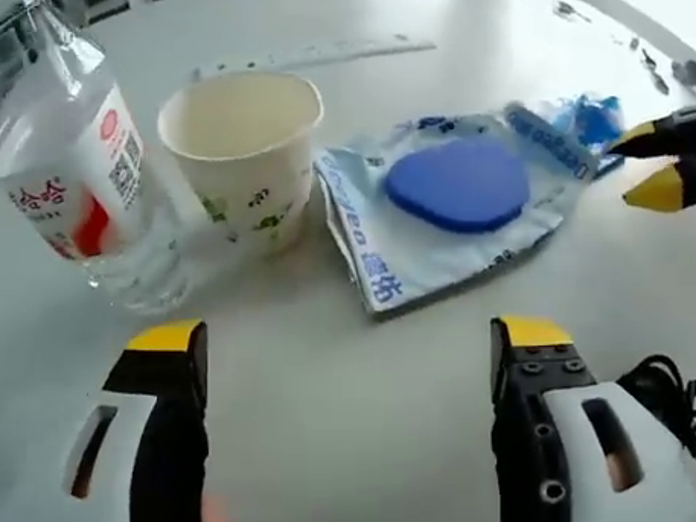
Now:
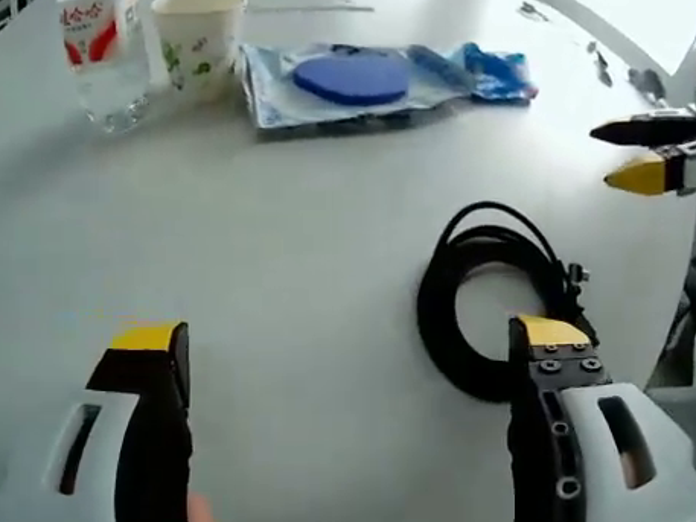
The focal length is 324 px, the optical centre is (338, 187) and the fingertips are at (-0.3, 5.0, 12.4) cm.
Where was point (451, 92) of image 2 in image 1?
[576, 181]
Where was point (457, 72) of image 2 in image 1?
[574, 147]
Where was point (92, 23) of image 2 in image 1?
[59, 210]
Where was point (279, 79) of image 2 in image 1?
[372, 199]
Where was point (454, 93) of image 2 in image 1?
[579, 182]
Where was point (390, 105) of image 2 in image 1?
[520, 224]
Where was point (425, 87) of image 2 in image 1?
[545, 178]
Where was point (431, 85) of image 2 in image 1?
[551, 174]
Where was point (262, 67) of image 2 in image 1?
[346, 183]
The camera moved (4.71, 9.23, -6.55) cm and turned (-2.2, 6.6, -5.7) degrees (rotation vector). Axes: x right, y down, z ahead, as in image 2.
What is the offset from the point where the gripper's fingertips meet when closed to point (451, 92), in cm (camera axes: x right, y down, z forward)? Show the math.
Match in image 1: (576, 181)
Lens distortion: too large to triangulate
Estimated depth ~ 28.3 cm
Right of the camera ~ 10.6 cm
Down from the camera ~ -9.0 cm
From the fingertips = (right, down, depth) - fingertips = (10.6, -9.0, 28.3) - (-0.3, 5.0, 12.4) = (10.9, -14.0, 15.9) cm
Would closing now pinch that exact spot? no
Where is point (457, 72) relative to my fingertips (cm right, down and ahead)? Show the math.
Match in image 1: (574, 147)
Lens distortion: too large to triangulate
Estimated depth ~ 28.9 cm
Right of the camera ~ 11.7 cm
Down from the camera ~ -11.4 cm
From the fingertips = (right, down, depth) - fingertips = (11.7, -11.4, 28.9) - (-0.3, 5.0, 12.4) = (12.0, -16.4, 16.5) cm
Would closing now pinch that exact spot? no
